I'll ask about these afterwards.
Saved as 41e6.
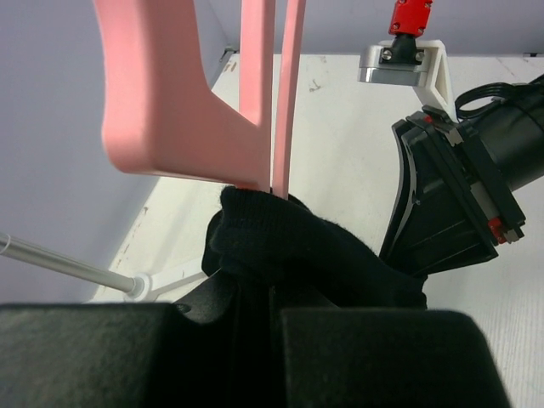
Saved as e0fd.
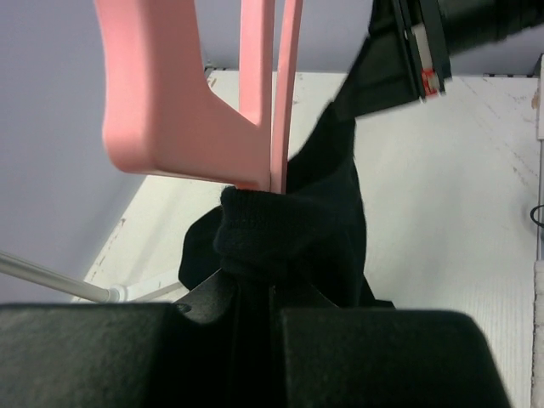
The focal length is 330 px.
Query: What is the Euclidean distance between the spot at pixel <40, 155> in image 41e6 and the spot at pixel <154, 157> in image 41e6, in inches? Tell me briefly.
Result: 23.7 inches
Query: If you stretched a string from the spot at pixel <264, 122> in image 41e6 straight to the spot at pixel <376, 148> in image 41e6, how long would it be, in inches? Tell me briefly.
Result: Best guess: 20.3 inches.
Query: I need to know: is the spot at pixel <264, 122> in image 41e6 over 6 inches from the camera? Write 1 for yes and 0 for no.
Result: 0
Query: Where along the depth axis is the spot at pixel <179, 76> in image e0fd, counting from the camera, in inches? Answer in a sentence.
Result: I'd say 2.0 inches.
